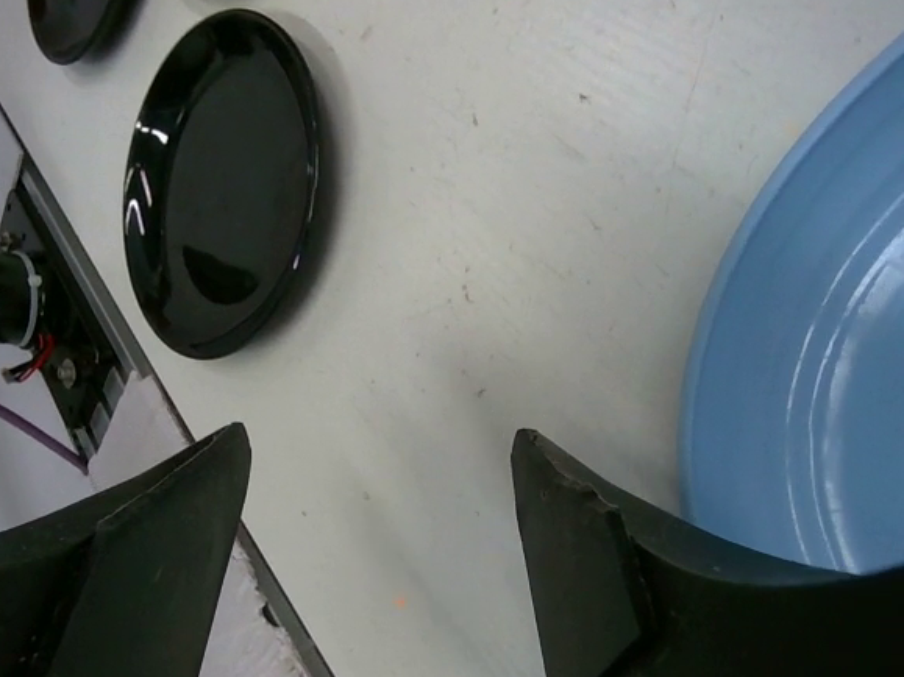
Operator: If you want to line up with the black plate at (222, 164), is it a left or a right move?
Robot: Should be left.
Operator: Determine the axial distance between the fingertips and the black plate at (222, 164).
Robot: That'd be 0.171 metres.
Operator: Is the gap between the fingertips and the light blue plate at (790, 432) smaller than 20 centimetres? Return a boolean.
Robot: true
